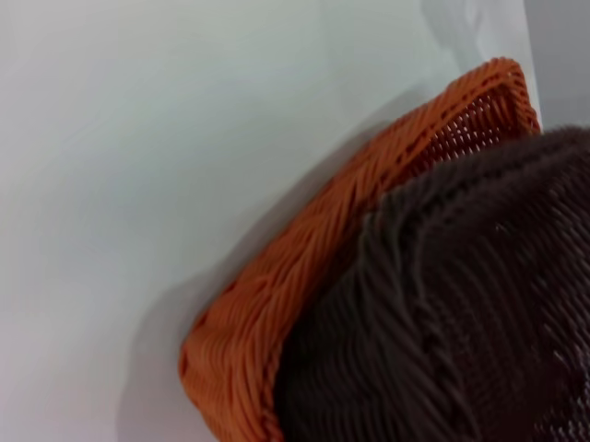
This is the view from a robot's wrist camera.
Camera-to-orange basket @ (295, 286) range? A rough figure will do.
About 8 inches
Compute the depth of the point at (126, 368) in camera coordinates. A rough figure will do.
About 10 inches
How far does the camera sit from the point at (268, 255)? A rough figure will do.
About 11 inches
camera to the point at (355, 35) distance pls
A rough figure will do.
About 15 inches
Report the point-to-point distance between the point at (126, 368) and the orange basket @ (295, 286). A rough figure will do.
About 4 inches
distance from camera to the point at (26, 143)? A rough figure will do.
About 9 inches
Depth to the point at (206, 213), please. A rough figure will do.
About 11 inches
